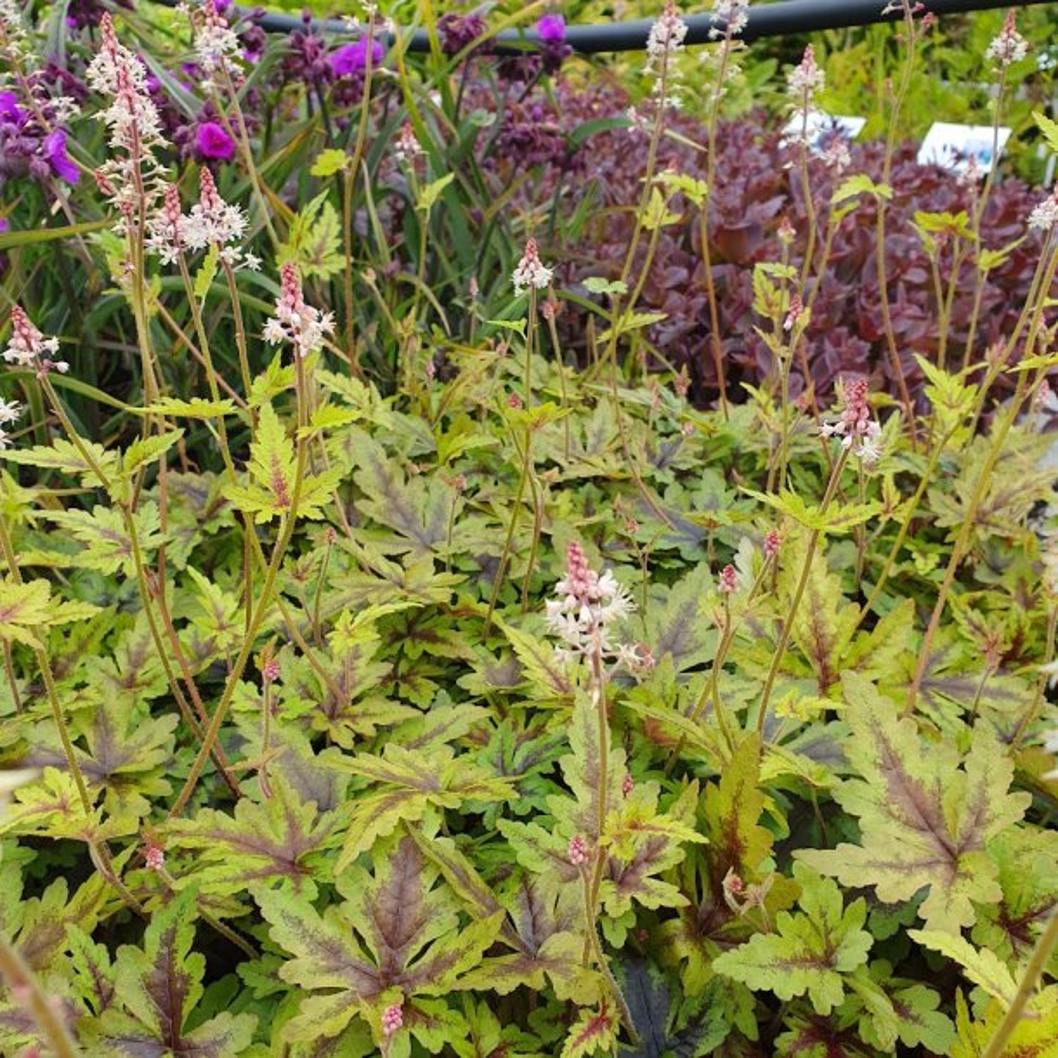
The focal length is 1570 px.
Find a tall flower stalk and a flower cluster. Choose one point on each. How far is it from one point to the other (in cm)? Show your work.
Tall flower stalk: pixel (602, 656), depth ~ 64.3 cm
Flower cluster: pixel (588, 611), depth ~ 61.6 cm
Difference in the image plane ~ 2.1 cm
Depth difference = 64.3 - 61.6 = 2.7 cm
Straight-line distance = sqrt(difference in the image plane**2 + depth difference**2) = sqrt(2.1**2 + 2.7**2) = 3.4 cm
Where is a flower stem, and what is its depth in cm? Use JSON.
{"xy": [798, 595], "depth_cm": 79.5}
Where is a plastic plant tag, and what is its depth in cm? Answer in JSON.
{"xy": [963, 146], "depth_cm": 178.5}
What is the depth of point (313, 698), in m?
0.906
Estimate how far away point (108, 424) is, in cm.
123.4
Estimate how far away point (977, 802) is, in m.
0.785
